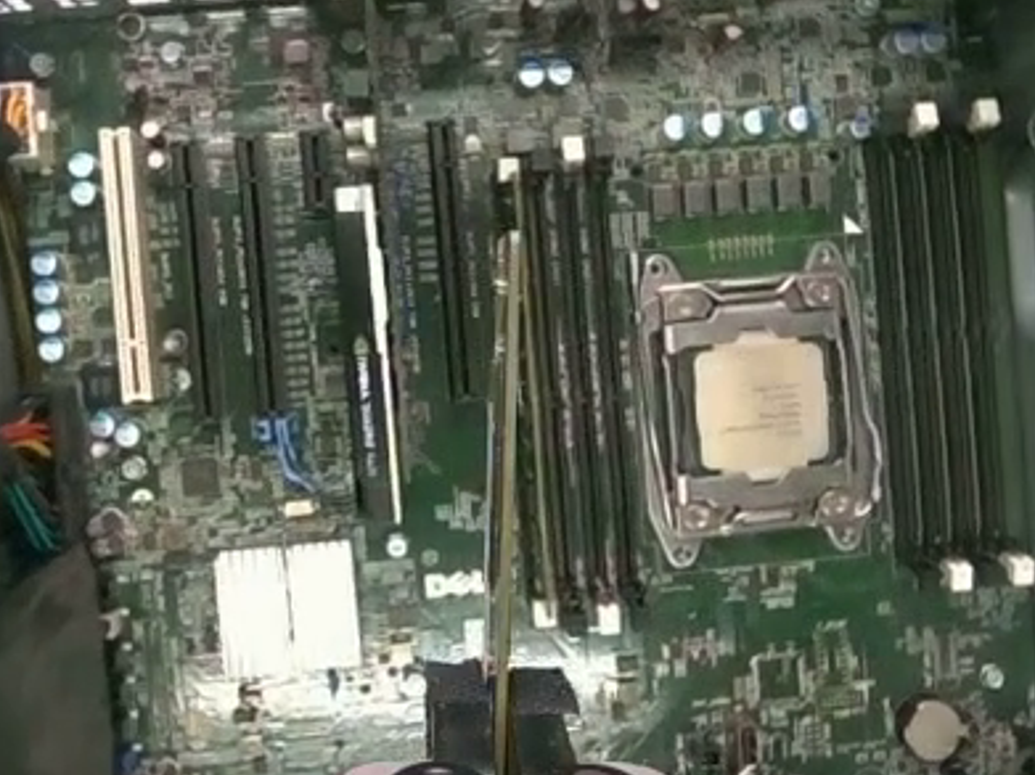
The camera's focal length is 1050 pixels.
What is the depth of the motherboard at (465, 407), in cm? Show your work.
Actual span ~ 29.9 cm
Endpoints: (92, 449), (1005, 348)
Span in pixels = sqrt((1005 - 92)**2 + (449 - 348)**2) = 919 px
Depth = focal length * actual span / span in pixels = 1050 * 29.9 / 919 = 34.2 cm
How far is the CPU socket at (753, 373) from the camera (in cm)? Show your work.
Actual span ~ 8.2 cm
Endpoints: (745, 280), (768, 531)
Span in pixels = sqrt((768 - 745)**2 + (531 - 280)**2) = 252 px
Depth = focal length * actual span / span in pixels = 1050 * 8.2 / 252 = 34.2 cm
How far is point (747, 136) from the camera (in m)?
0.34
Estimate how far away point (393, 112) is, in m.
0.34
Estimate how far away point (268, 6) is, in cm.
33.9
